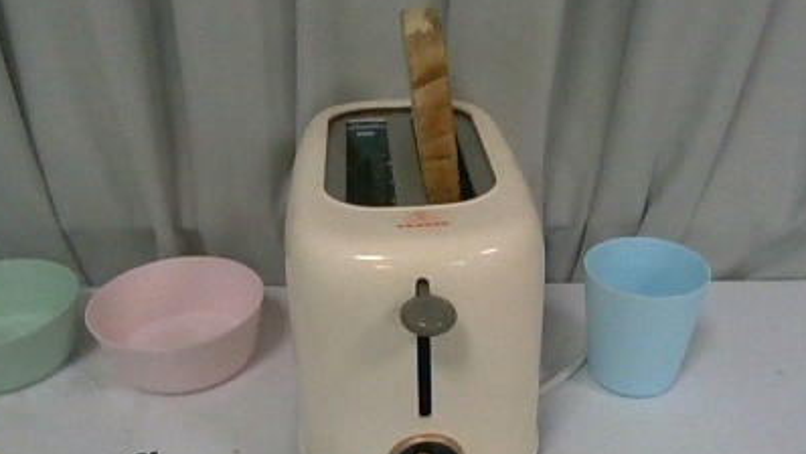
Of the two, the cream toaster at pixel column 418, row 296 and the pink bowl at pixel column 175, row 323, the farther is the pink bowl.
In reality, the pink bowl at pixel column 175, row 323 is 11.2 centimeters wide.
